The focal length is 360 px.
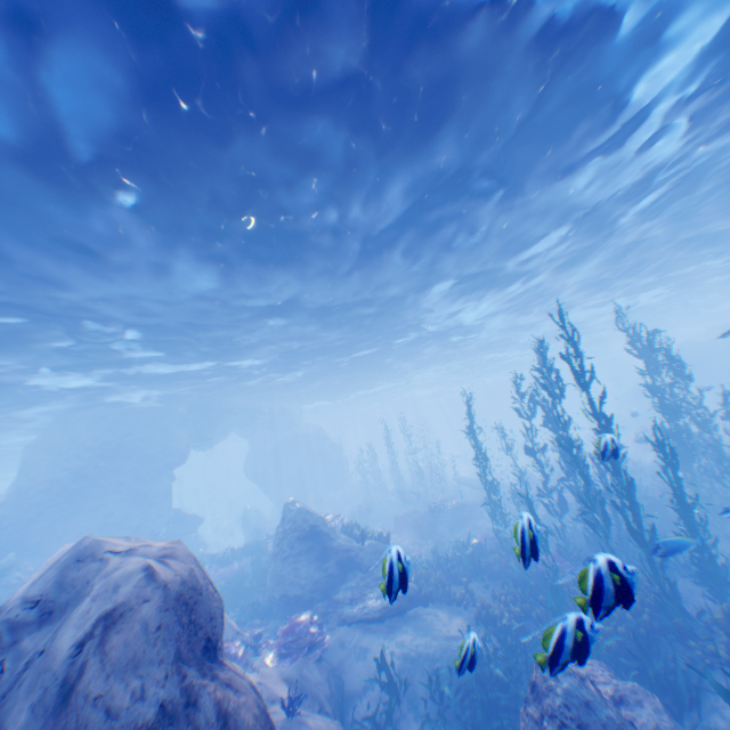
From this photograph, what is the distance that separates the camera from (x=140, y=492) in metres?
25.6

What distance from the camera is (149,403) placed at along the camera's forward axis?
2625 centimetres

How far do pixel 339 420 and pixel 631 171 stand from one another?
2503 inches

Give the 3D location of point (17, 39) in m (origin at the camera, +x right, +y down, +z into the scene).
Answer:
(-4.95, -4.64, 5.20)

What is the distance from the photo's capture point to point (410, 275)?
15.6 m

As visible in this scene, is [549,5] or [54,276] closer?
[549,5]

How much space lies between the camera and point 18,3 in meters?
4.86

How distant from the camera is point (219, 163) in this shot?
26.2ft

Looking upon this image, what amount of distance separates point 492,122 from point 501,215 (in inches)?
173

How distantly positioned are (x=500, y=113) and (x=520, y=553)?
30.0 feet

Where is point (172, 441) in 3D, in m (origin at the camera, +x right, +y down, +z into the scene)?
(-14.42, 5.78, 27.39)

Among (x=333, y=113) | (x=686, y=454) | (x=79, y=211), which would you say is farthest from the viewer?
(x=686, y=454)

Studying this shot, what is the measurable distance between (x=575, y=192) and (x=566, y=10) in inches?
266

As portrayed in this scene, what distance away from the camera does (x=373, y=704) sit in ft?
28.9

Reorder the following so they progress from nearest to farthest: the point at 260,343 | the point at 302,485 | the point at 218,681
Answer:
the point at 218,681 → the point at 260,343 → the point at 302,485

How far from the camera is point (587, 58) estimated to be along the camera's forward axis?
7.57 meters

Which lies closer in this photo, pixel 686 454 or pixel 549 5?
pixel 549 5

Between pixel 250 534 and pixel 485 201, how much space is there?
36138 mm

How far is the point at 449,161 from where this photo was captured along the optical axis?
9.55 m

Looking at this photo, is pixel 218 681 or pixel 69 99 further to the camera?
pixel 69 99

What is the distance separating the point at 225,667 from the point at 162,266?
33.8 ft

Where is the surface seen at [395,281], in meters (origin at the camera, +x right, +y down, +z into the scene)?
(1.31, -3.64, 15.86)

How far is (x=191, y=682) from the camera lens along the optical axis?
13.4 feet
